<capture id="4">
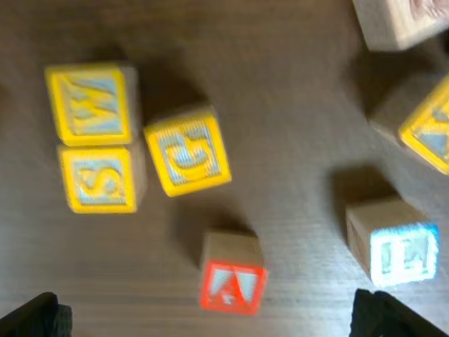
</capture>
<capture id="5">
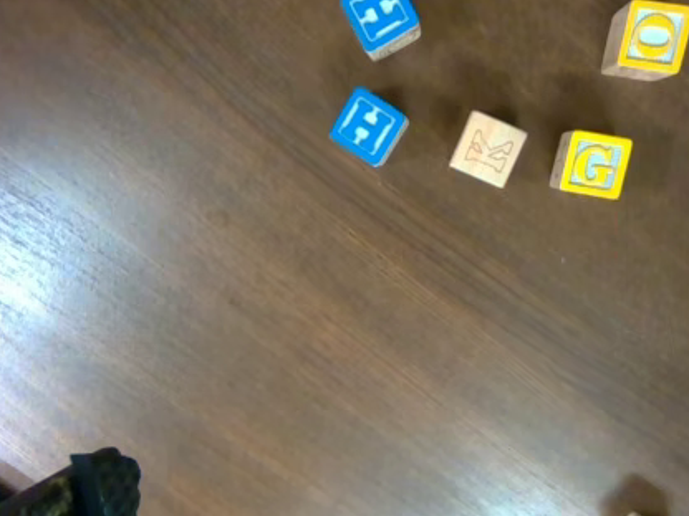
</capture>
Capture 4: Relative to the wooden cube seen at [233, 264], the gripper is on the left.
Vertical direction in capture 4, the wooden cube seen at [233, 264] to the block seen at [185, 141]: up.
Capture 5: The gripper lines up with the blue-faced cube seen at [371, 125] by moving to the left.
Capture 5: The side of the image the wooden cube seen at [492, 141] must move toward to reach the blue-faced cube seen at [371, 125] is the left.
